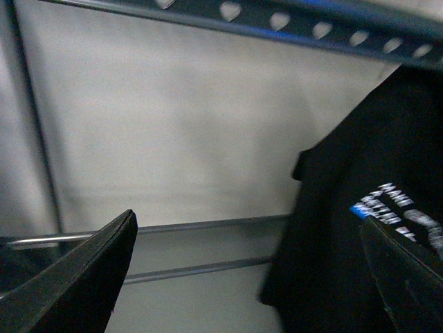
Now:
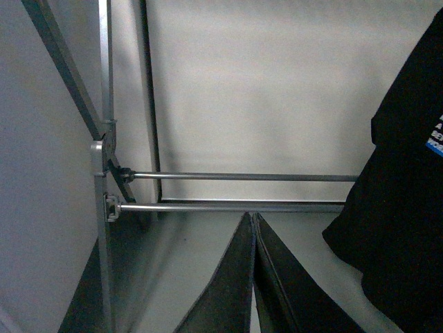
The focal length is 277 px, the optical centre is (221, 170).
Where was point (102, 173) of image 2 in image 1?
out of view
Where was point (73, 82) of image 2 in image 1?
out of view
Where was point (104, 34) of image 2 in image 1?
out of view
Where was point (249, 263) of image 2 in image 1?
on the gripper
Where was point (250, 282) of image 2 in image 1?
on the gripper
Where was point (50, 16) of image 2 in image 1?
out of view
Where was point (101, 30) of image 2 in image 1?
out of view
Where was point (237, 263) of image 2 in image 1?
on the gripper
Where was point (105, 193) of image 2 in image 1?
out of view
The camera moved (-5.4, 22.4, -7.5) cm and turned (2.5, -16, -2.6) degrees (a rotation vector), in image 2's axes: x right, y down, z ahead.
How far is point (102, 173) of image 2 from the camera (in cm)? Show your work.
In image 1: out of view, so can't triangulate
Estimated depth ≈ 86.0 cm
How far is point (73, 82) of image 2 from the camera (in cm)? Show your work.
In image 1: out of view, so can't triangulate
Estimated depth ≈ 62.3 cm
